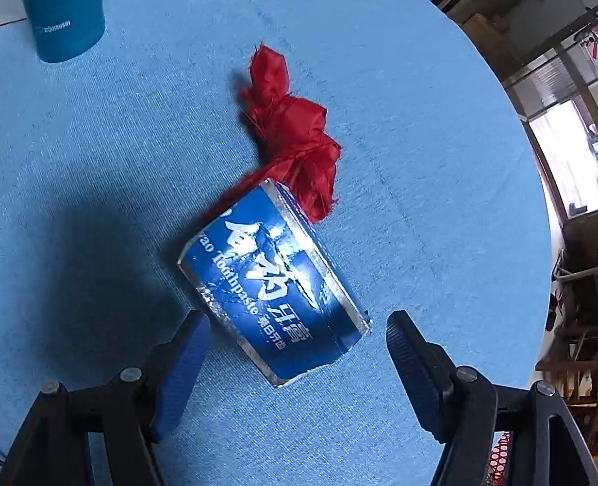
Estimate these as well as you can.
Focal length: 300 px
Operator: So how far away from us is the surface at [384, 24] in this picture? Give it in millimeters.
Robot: Estimated at 255 millimeters.
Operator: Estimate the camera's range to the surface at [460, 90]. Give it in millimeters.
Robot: Depth: 281 millimeters.
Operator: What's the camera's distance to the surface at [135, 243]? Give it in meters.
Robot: Its depth is about 0.130 meters.
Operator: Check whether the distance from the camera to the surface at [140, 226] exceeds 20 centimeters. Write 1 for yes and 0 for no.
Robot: 0
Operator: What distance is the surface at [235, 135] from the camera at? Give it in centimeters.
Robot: Roughly 16.2 centimeters.
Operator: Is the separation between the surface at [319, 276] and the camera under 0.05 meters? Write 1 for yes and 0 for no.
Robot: 0
